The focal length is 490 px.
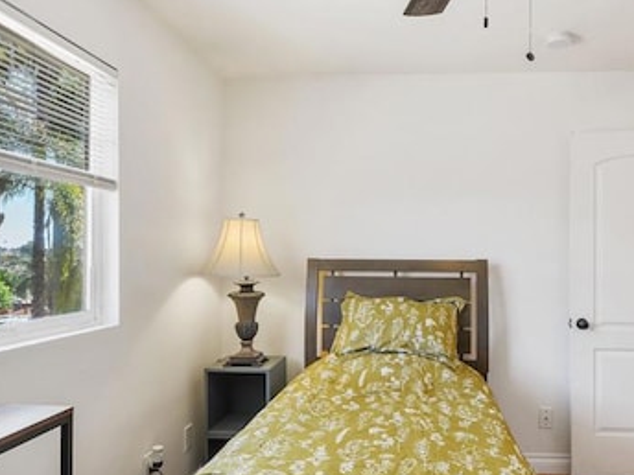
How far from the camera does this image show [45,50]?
1.99 metres

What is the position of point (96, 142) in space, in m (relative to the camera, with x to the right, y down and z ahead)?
(-0.88, -0.39, 2.25)

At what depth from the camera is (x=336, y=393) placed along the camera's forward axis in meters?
2.31

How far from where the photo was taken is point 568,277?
109 inches

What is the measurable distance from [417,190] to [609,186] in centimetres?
117

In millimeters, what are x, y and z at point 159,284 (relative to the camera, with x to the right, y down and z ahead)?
(-748, 241, 2617)

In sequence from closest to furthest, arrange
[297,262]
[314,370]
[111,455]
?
[111,455] < [314,370] < [297,262]

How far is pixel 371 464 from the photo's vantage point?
1550 millimetres

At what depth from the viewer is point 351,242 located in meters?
3.19

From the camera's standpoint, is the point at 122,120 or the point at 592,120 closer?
the point at 122,120

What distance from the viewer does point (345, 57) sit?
296 centimetres

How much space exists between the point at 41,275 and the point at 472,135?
237cm

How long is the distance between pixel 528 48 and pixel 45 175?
236 centimetres

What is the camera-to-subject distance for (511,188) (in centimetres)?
295

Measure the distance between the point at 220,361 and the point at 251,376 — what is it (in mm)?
207

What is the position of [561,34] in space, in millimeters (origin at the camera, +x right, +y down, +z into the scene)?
(1273, -1054, 2395)

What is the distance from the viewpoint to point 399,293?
2995 millimetres

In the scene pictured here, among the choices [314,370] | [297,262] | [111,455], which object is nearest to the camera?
[111,455]

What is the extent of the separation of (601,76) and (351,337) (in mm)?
2239

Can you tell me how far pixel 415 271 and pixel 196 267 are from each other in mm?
1303

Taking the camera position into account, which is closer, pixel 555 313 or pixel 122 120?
pixel 122 120

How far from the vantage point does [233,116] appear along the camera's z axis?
3.41 meters
